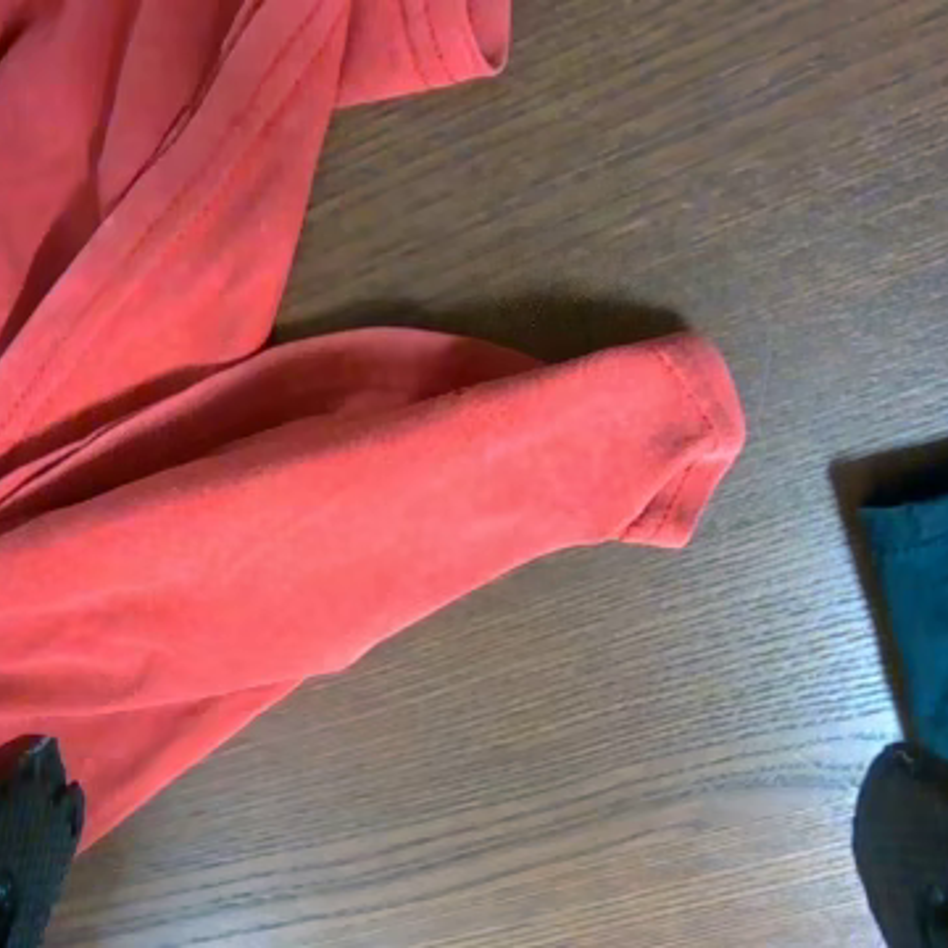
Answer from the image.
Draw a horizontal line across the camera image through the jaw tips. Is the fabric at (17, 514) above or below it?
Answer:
Above.
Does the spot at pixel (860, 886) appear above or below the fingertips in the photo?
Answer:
Below.
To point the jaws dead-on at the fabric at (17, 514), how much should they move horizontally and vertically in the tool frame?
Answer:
12.1 cm left, 3.4 cm down.
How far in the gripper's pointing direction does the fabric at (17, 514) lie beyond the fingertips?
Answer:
13.0 cm.
